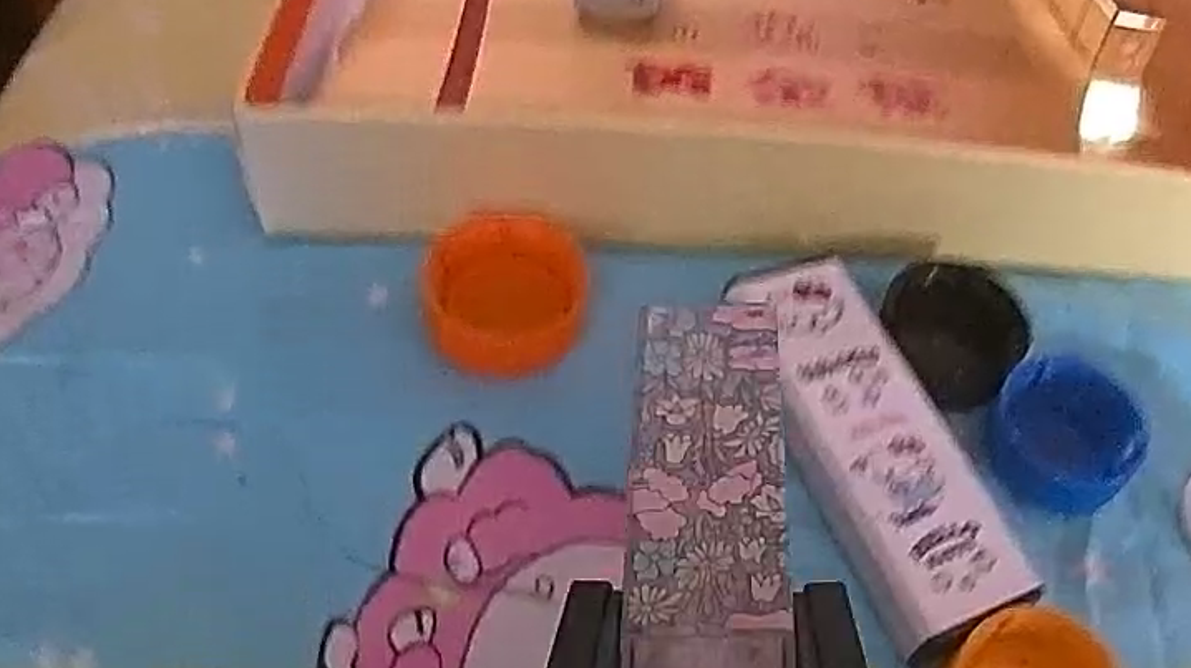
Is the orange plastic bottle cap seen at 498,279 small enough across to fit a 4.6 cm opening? yes
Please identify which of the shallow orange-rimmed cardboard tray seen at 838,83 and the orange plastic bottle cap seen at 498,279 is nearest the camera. the orange plastic bottle cap
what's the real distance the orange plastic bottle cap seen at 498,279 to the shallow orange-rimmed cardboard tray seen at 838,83 approx. 9.8 cm
